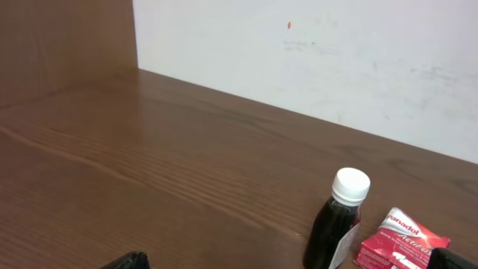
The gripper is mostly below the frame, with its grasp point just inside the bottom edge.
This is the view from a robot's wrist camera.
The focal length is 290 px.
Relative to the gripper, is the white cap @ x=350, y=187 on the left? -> No.
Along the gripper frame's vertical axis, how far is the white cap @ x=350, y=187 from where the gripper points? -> 5.2 cm down.
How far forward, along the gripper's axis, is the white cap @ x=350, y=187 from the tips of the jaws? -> 13.5 cm.
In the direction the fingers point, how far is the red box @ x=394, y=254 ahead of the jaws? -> 14.6 cm.
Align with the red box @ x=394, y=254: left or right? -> Right.
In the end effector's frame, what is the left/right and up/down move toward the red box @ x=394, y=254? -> 11.2 cm right, 13.5 cm down.
